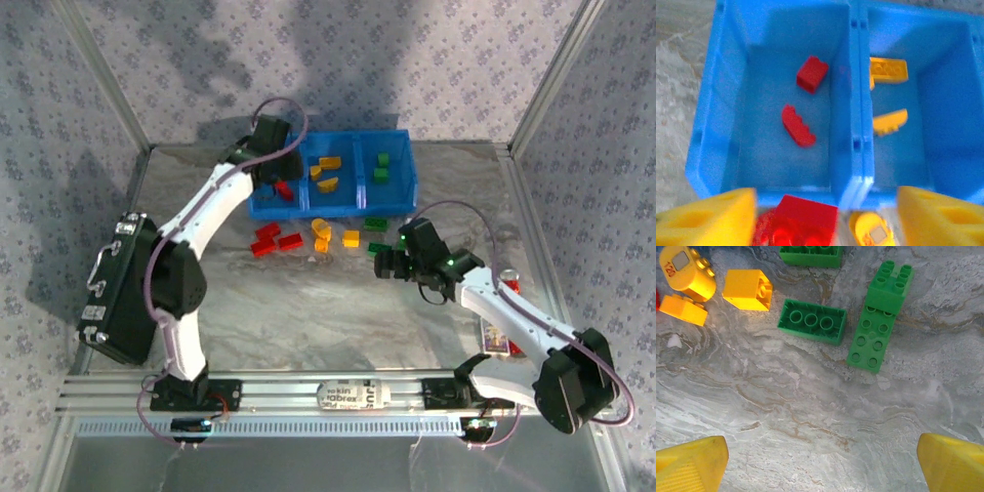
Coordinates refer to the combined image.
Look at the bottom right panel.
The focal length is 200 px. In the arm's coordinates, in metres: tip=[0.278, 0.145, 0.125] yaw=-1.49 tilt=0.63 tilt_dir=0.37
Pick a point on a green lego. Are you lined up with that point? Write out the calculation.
Green lego: at (811, 322)
Spot straight below the gripper: (845, 421)
Error right in the image ≈ -0.029 m
Error up in the image ≈ 0.101 m
Image right, in the arm's axes = (cos(yaw), sin(yaw)) = (cos(-1.49), sin(-1.49)) = (0.081, -0.997)
Image up, in the arm's axes = (-sin(yaw), cos(yaw)) = (0.997, 0.081)
Move = error right × image right + error up × image up = -0.029 × (0.081, -0.997) + 0.101 × (0.997, 0.081) = (0.098, 0.037) m
Goal = tip + move = (0.278, 0.145) + (0.098, 0.037) = (0.376, 0.182) m
Distance to move = √(0.098² + 0.037²) = 0.105 m
Lined up (within 0.02 m)? 0.105 ≥ 0.02, so no
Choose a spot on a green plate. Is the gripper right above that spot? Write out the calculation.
Green plate: at (868, 343)
Spot straight below the gripper: (845, 421)
Error right in the image ≈ 0.027 m
Error up in the image ≈ 0.072 m
Image right, in the arm's axes = (cos(yaw), sin(yaw)) = (cos(-1.49), sin(-1.49)) = (0.081, -0.997)
Image up, in the arm's axes = (-sin(yaw), cos(yaw)) = (0.997, 0.081)
Move = error right × image right + error up × image up = 0.027 × (0.081, -0.997) + 0.072 × (0.997, 0.081) = (0.074, -0.021) m
Goal = tip + move = (0.278, 0.145) + (0.074, -0.021) = (0.352, 0.124) m
Distance to move = √(0.074² + (-0.021)²) = 0.077 m
Lined up (within 0.02 m)? 0.077 ≥ 0.02, so no
